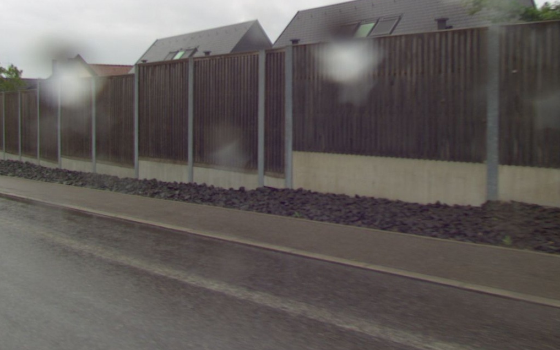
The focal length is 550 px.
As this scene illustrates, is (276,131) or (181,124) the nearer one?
(276,131)

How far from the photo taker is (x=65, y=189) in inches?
519

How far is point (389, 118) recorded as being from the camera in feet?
29.7

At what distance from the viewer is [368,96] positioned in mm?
9278

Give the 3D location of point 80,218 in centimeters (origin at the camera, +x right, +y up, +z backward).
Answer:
(-604, -126, -1688)

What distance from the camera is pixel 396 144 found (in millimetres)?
9046

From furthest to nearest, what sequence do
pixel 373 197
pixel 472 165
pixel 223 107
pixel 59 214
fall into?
pixel 59 214 → pixel 223 107 → pixel 373 197 → pixel 472 165

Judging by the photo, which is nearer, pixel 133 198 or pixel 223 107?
pixel 133 198

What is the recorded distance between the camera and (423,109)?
866 centimetres

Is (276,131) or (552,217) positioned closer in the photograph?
(552,217)

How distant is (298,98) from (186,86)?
363cm

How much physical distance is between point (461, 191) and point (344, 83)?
8.86 feet

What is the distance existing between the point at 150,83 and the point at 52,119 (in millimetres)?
6339

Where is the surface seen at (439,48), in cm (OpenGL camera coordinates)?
(247, 190, -836)

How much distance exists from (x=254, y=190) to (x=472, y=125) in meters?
4.65

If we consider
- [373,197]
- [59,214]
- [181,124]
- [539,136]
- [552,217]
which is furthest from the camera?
[59,214]

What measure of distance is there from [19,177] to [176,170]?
630cm

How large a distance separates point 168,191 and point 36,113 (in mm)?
10463

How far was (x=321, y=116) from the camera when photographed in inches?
393

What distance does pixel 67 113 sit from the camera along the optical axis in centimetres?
1750

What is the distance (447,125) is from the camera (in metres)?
8.45

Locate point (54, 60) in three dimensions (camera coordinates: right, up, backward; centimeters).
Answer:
(-2610, 1285, -6275)

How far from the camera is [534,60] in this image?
751 centimetres
